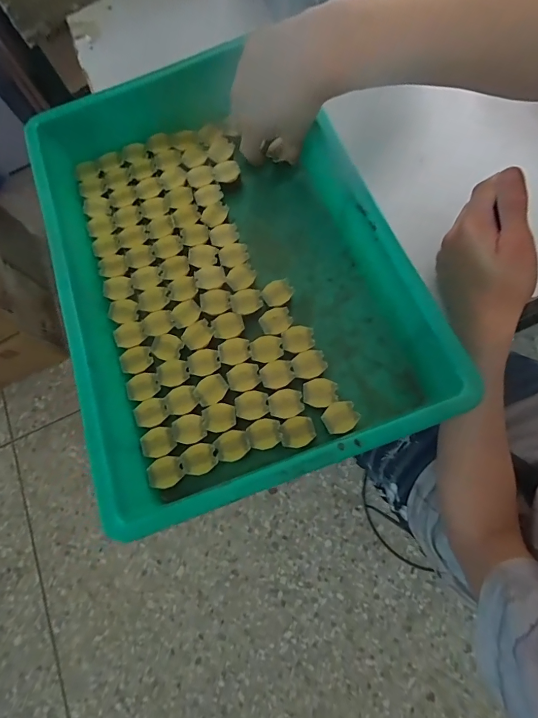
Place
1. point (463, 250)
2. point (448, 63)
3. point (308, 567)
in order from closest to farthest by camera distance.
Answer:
point (448, 63), point (463, 250), point (308, 567)

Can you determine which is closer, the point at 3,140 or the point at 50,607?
the point at 50,607

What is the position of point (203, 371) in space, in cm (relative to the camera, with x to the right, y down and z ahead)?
(-6.2, 1.2, 34.0)

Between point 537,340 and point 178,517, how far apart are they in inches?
46.44

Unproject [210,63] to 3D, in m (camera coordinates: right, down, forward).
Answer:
(-0.061, -0.310, 0.378)

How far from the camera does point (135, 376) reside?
343 mm

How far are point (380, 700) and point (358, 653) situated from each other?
107 mm

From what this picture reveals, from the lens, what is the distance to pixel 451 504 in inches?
14.69

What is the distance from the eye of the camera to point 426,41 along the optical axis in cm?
24.8

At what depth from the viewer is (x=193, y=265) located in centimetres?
37.5

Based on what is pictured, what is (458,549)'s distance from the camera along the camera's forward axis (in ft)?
1.206

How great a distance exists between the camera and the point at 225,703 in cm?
92.3

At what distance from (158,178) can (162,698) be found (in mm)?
1228

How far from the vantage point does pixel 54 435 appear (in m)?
1.144

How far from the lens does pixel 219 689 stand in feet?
3.059

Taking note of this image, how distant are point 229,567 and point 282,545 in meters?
0.157

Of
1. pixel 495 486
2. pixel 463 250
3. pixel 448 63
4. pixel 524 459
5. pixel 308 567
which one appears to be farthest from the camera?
pixel 308 567

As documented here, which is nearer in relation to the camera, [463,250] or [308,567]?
[463,250]

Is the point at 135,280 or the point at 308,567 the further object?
the point at 308,567

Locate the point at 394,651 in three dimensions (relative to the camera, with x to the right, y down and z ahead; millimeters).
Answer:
(317, 738, 910)

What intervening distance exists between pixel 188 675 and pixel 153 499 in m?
0.957

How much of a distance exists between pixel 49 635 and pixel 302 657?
27.53 inches

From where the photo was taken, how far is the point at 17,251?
1.136m
